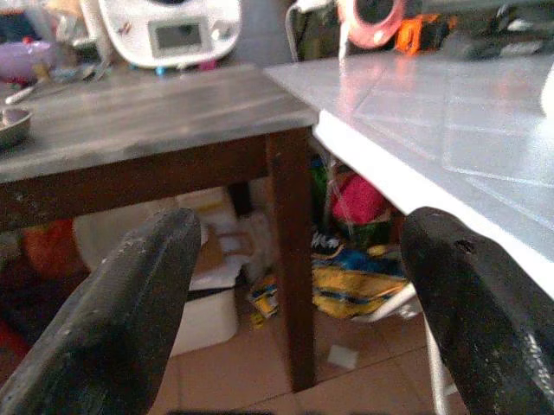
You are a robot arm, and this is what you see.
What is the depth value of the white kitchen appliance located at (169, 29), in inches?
28.6 in.
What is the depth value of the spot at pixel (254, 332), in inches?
39.9 in.
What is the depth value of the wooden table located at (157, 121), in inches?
18.8 in.
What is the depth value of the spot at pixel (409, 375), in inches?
34.0 in.
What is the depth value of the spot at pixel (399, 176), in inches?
11.8 in.
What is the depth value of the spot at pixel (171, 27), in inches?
28.6 in.
